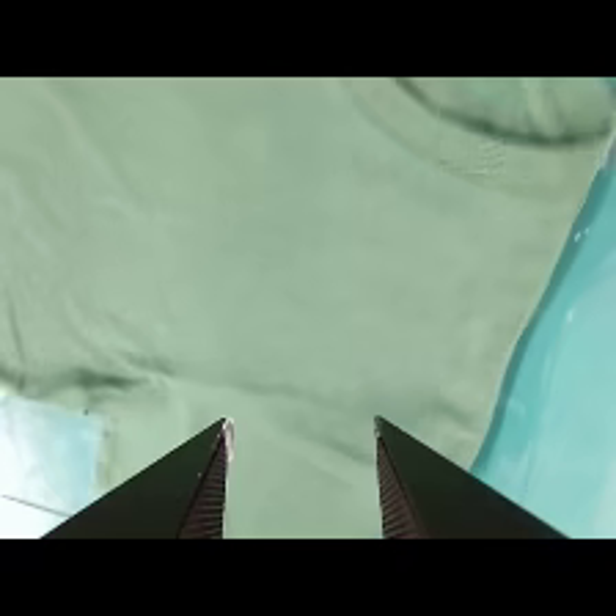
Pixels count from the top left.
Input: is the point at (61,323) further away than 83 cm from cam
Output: No.
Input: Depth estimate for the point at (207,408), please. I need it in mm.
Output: Its depth is about 352 mm.
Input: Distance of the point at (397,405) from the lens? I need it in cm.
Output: It's about 30.9 cm away.
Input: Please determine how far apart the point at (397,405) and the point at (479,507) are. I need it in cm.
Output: roughly 19.6 cm
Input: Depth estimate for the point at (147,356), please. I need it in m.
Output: It's roughly 0.351 m from the lens.
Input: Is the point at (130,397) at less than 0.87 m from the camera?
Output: Yes.
